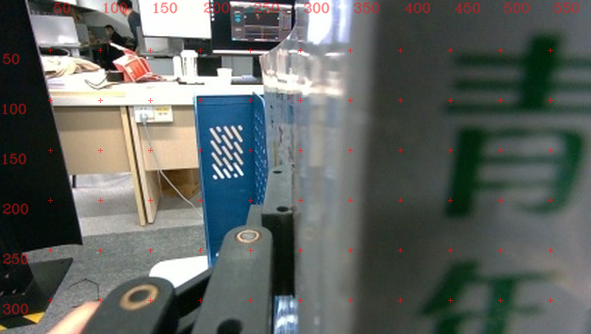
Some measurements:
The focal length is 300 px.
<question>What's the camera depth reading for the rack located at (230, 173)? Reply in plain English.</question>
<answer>About 0.48m.</answer>
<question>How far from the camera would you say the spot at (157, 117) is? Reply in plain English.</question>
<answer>Somewhere near 1.46m.</answer>
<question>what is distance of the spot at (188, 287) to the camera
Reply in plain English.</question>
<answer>About 0.08m from the camera.</answer>
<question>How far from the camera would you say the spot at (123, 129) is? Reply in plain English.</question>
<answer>Somewhere near 1.44m.</answer>
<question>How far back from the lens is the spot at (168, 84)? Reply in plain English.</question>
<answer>I'd say 1.63m.</answer>
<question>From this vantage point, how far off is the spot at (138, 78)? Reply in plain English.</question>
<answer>It's roughly 1.61m from the lens.</answer>
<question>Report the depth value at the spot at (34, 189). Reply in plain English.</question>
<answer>That's 1.12m.</answer>
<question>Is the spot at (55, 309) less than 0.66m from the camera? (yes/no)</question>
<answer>No.</answer>
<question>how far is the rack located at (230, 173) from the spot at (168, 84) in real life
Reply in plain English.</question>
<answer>It comes to 1.36m.</answer>
